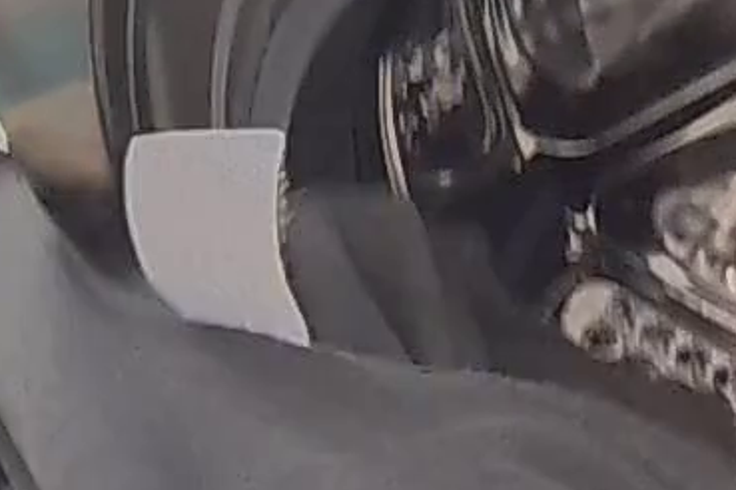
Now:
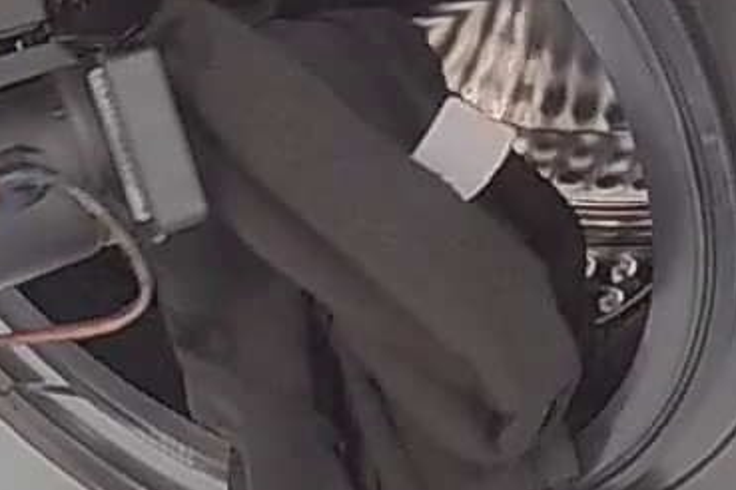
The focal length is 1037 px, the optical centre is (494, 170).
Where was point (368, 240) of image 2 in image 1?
moved
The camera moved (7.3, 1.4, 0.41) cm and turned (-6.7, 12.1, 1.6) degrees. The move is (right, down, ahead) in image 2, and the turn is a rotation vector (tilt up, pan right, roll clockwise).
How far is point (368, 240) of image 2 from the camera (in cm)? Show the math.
Same point in image 1: it moved, so can't triangulate
Depth by eye ≈ 28.1 cm
